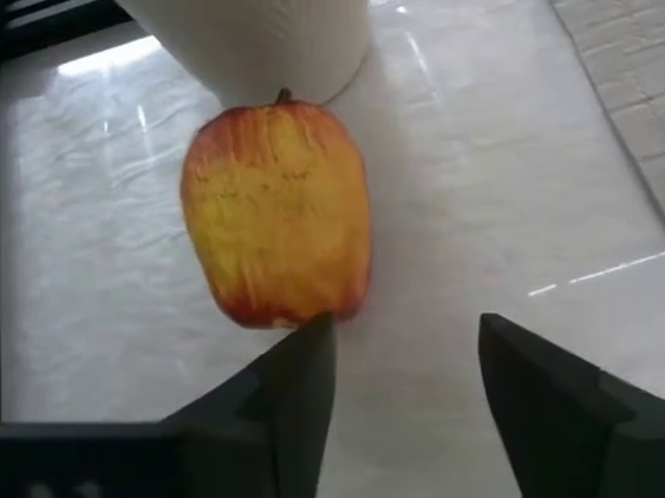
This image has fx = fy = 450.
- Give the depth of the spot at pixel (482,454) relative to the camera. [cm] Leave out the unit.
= 17.4
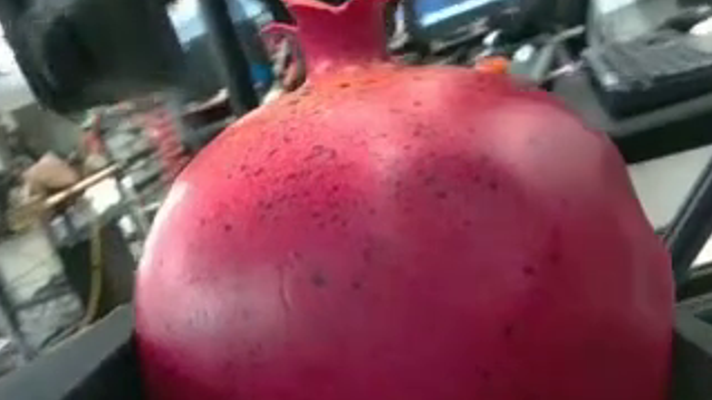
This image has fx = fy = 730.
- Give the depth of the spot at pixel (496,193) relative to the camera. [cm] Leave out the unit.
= 8.0
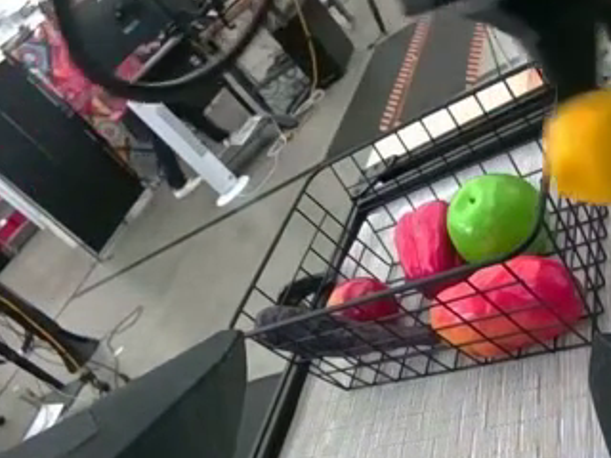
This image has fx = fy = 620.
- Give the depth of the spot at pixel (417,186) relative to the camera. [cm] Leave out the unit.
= 71.7
